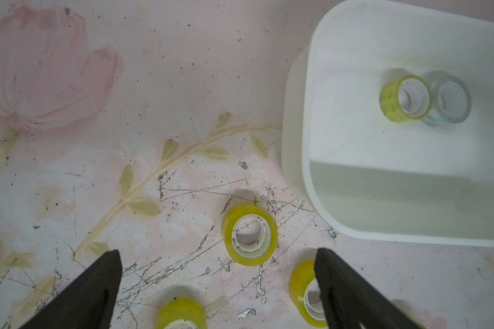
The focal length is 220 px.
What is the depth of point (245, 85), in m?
0.21
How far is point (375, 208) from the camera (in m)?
0.22
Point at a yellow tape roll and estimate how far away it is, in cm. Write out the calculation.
Position in the image: (252, 254)
Edges: (224, 239), (277, 229)
Apparent size = √((277 − 224)² + (239 − 229)²) = 54 px
Physical size ≈ 4.7 cm
Depth = focal length × physical size ÷ apparent size = 220 × 4.7 ÷ 54 = 19.1 cm
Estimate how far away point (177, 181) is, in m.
0.20
